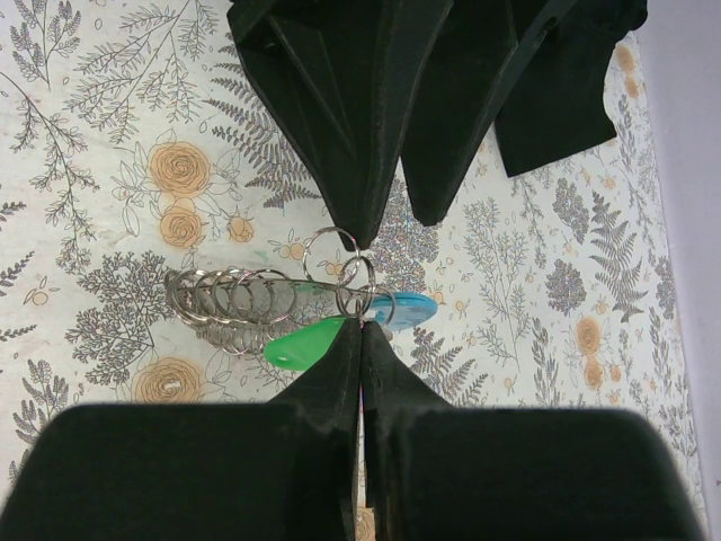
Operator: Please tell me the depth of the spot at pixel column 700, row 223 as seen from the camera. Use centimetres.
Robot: about 55.4 cm
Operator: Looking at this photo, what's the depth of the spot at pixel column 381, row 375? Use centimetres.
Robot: about 9.4 cm
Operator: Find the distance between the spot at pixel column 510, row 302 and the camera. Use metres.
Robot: about 0.421 m
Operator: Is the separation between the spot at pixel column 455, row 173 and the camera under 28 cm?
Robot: yes
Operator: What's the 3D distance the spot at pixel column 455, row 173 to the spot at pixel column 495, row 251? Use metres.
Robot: about 0.272 m
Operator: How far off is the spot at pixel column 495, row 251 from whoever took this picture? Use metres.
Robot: about 0.420 m
